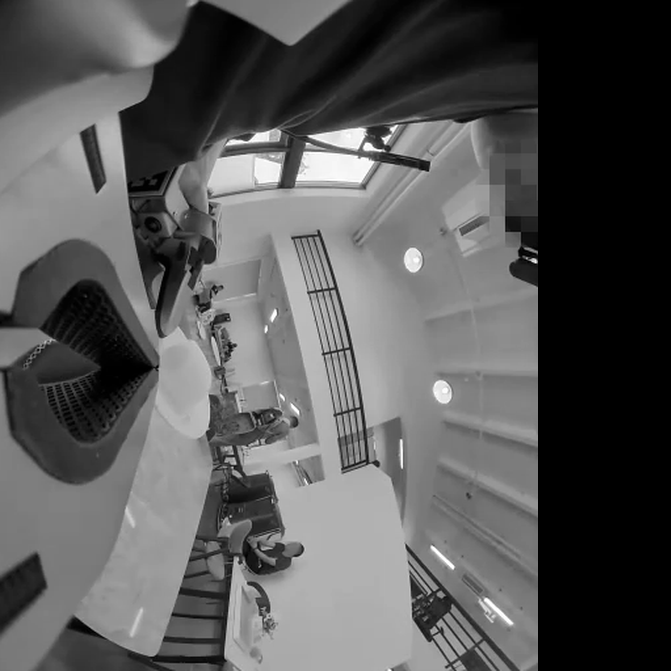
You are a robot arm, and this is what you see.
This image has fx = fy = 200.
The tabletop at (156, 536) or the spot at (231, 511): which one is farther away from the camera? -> spot at (231, 511)
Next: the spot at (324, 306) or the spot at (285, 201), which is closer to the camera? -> spot at (285, 201)
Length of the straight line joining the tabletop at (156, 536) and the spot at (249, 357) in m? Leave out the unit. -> 6.9
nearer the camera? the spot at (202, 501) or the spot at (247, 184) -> spot at (202, 501)
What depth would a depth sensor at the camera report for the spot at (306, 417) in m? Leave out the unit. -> 5.0
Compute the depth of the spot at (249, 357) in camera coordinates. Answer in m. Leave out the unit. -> 7.2
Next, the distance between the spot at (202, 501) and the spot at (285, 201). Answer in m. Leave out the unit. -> 4.8
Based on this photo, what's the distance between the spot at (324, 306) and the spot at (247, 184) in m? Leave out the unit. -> 3.1
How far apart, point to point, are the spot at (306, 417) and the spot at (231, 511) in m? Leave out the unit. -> 3.1
